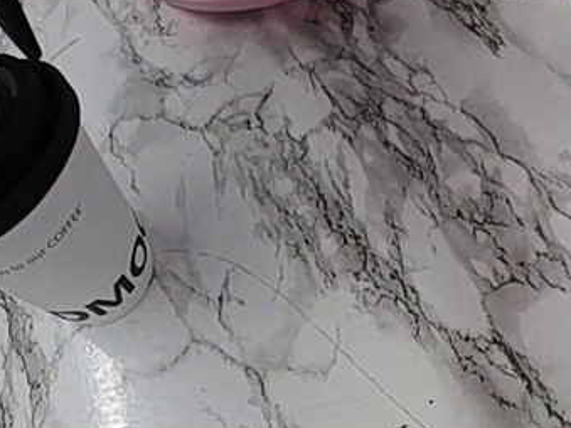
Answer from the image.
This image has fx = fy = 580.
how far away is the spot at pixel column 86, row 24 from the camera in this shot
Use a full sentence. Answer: The depth of the spot at pixel column 86, row 24 is 39.4 cm.
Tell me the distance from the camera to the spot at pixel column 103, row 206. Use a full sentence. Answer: The depth of the spot at pixel column 103, row 206 is 22.0 cm.
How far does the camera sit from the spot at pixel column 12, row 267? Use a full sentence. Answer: The range from the camera to the spot at pixel column 12, row 267 is 19.3 cm.
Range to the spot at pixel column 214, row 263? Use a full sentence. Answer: Judging by eye, the spot at pixel column 214, row 263 is 28.3 cm from the camera.
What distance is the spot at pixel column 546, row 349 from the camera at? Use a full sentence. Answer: The scene depth at the spot at pixel column 546, row 349 is 23.3 cm.
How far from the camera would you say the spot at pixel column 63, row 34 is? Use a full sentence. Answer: From where the picture was taken, the spot at pixel column 63, row 34 is about 39.4 cm away.
